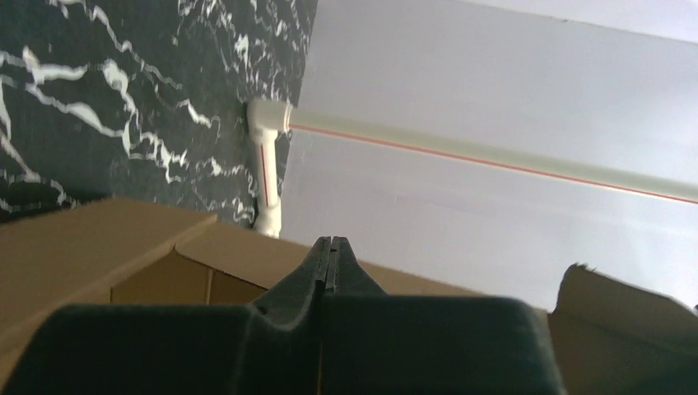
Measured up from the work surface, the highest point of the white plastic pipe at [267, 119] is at 0.04 m.
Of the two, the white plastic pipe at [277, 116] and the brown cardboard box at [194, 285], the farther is the white plastic pipe.
